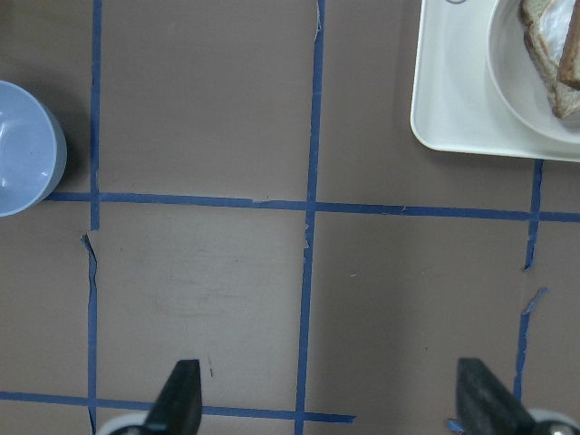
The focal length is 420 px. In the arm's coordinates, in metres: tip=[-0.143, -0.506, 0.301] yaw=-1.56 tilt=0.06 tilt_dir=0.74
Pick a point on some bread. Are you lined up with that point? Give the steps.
Bread: pixel (563, 97)
Going straight down, the gripper lands at: (314, 253)
Offset right in the image ≈ 0.255 m
Offset up in the image ≈ 0.162 m
Image right, in the arm's axes = (cos(yaw), sin(yaw)) = (cos(-1.56), sin(-1.56)) = (0.011, -1.000)
Image up, in the arm's axes = (-sin(yaw), cos(yaw)) = (1.000, 0.011)
Move = offset right × image right + offset up × image up = 0.255 × (0.011, -1.000) + 0.162 × (1.000, 0.011) = (0.165, -0.253) m
New position = tip + move = (-0.143, -0.506) + (0.165, -0.253) = (0.022, -0.759) m
Length of the move = √(0.165² + (-0.253)²) = 0.302 m
Lined up (within 0.02 m)? 0.302 ≥ 0.02, so no
